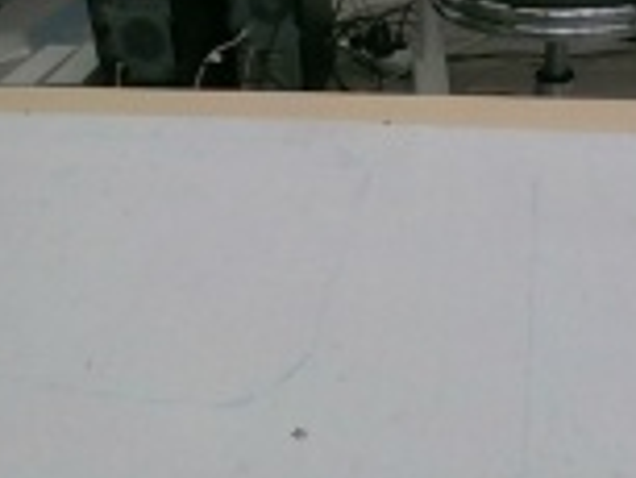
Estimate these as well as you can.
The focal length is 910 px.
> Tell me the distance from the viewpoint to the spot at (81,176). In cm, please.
Roughly 42.4 cm from the viewpoint.
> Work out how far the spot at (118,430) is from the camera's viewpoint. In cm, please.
It's roughly 28.3 cm from the lens.
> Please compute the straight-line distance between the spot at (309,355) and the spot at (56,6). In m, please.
roughly 2.586 m
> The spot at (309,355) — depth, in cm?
The depth is 30.9 cm.
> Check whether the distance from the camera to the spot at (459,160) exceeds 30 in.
no
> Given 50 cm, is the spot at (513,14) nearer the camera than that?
no
